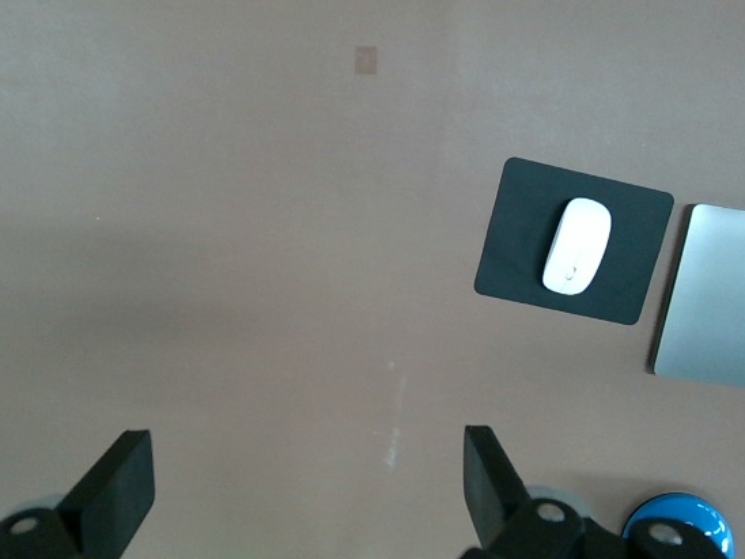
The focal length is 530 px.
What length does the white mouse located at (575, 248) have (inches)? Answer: 5
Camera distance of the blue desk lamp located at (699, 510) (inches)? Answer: 26
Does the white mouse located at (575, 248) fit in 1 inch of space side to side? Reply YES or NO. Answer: NO
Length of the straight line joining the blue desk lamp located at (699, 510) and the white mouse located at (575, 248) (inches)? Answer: 15
